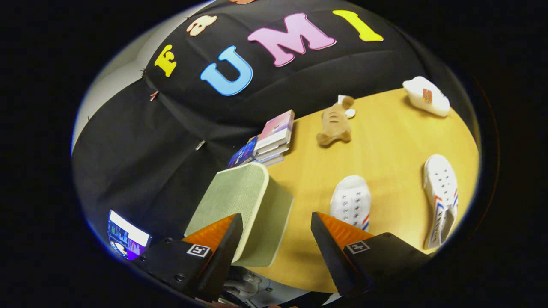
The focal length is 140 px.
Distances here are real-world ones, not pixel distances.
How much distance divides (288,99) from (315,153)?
0.442 metres

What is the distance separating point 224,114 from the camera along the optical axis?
0.929 m

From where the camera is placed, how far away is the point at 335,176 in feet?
1.222

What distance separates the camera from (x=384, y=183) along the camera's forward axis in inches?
10.16

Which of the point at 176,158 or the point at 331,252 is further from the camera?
the point at 176,158

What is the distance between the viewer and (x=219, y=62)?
1.886 ft

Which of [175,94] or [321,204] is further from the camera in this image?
[175,94]

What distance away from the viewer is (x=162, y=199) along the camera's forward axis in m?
0.709

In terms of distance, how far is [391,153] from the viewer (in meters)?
0.290

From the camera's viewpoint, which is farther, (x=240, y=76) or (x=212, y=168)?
(x=212, y=168)

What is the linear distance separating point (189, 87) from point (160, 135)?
1.578ft

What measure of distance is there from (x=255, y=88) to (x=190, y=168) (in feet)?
2.740

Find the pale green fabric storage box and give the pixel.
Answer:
(244, 209)

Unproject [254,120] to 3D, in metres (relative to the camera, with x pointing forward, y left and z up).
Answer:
(0.921, 0.164, 0.307)

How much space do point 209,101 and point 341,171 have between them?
37.85 inches

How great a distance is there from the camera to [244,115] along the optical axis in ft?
2.969

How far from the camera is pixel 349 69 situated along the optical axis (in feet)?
1.594

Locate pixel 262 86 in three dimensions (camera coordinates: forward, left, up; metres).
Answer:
(0.689, 0.086, 0.474)
